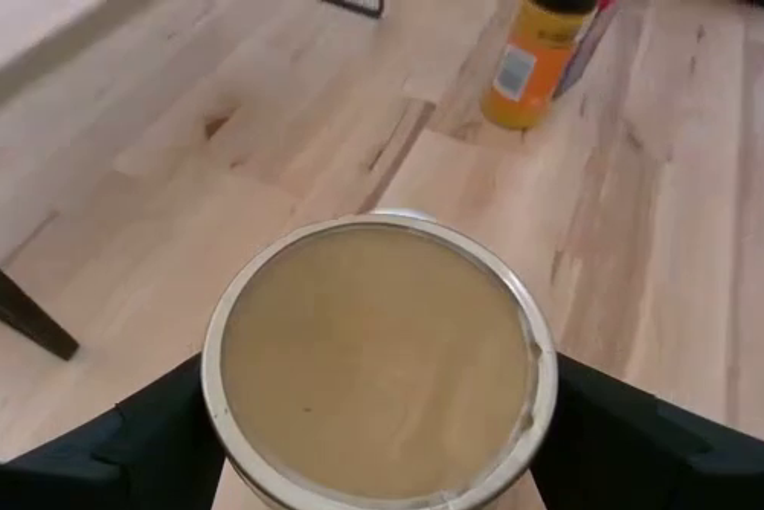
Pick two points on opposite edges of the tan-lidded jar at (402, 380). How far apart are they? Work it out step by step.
Physical span ≈ 5.6 cm
Edges: (203, 380), (555, 380)
Span in pixels = 555 − 203 = 352 px
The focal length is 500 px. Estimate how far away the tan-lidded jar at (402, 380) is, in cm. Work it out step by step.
Distance from the camera = focal length × physical span / span in pixels = 500 × 5.6 / 352 = 8.0 cm
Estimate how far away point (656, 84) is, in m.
0.422
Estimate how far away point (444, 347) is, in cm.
8.6
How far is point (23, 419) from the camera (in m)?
0.244
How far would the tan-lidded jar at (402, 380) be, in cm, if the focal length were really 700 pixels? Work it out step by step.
Distance from the camera = focal length × physical span / span in pixels = 700 × 5.6 / 352 = 11.1 cm
